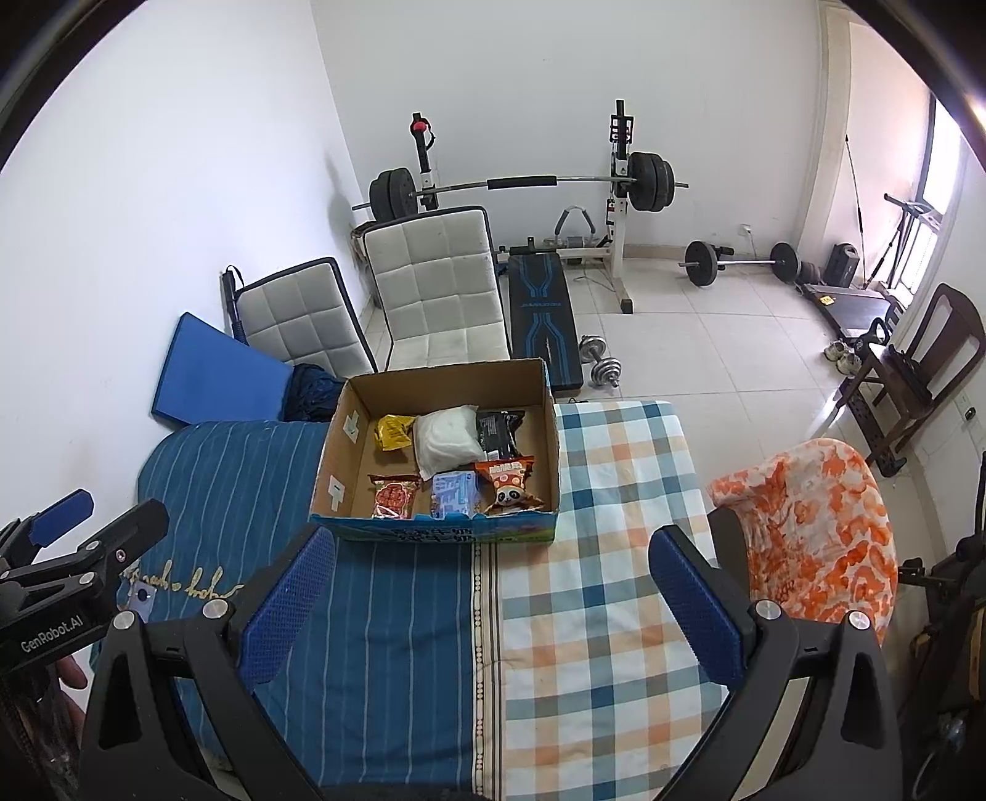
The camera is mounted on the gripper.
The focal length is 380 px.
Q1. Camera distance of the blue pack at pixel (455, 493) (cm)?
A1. 52.4 cm, roughly.

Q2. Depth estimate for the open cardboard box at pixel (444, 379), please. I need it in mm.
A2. I'd estimate 602 mm.

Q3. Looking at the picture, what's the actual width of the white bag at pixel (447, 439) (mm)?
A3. Probably around 102 mm.

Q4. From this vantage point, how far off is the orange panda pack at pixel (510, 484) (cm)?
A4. 50.7 cm, roughly.

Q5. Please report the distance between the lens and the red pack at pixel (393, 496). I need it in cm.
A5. The red pack at pixel (393, 496) sits about 54.6 cm away.

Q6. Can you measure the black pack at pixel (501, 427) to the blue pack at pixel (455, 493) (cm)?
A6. The distance is about 13.3 cm.

